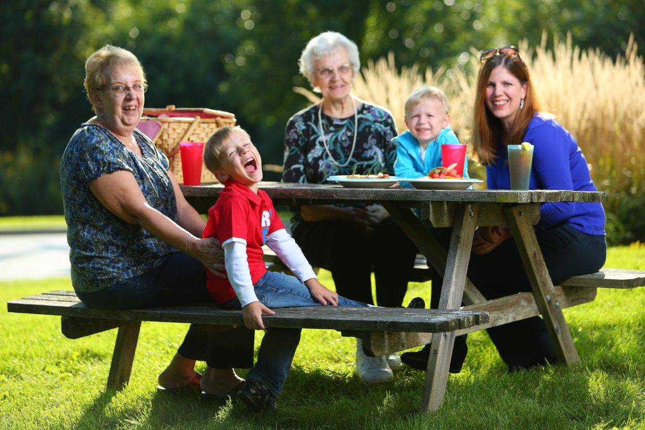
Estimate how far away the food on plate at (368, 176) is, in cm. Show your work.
Edge pixels: (346, 176), (389, 176)
Actual span ≈ 19.3 cm
Span in pixels = 389 - 346 = 43 px
Focal length ≈ 1630 px
Depth = focal length · actual span / span in pixels = 1630 · 19.3 / 43 = 731.6 cm
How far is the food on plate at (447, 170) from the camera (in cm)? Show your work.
Edge pixels: (427, 173), (462, 173)
Actual span ≈ 14.8 cm
Span in pixels = 462 - 427 = 35 px
Depth = focal length · actual span / span in pixels = 1630 · 14.8 / 35 = 689.3 cm
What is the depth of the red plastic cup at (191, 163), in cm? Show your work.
Edge pixels: (192, 141), (192, 185)
Actual span ≈ 22.0 cm
Span in pixels = 185 - 141 = 44 px
Depth = focal length · actual span / span in pixels = 1630 · 22.0 / 44 = 815.0 cm
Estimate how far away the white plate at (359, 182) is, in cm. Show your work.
Edge pixels: (327, 180), (398, 182)
Actual span ≈ 30.9 cm
Span in pixels = √((398 - 327)² + (182 - 180)²) = 71 px
Depth = focal length · actual span / span in pixels = 1630 · 30.9 / 71 = 709.4 cm
